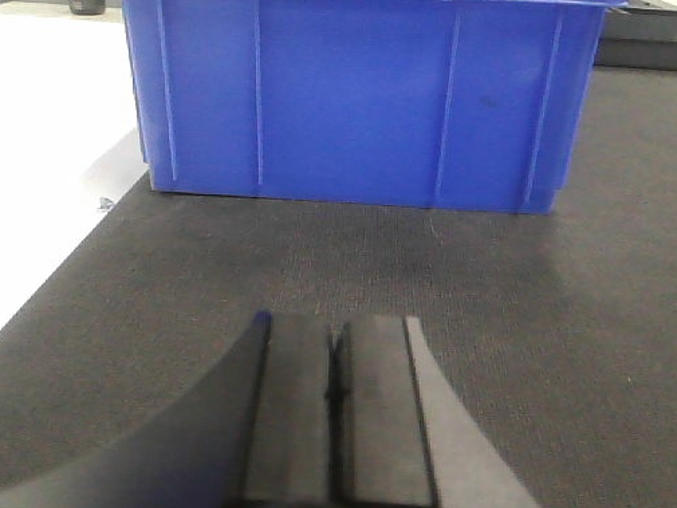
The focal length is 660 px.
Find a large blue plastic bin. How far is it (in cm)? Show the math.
Location: (311, 67)
Edges: (130, 56), (586, 84)
Size in pixels = √((586 − 130)² + (84 − 56)²) = 457 px
Actual size ≈ 32.6 cm
Depth = focal length × actual size / size in pixels = 660 × 32.6 / 457 = 47.1 cm
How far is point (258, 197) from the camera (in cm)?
51.9
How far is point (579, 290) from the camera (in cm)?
41.4
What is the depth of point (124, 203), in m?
0.508
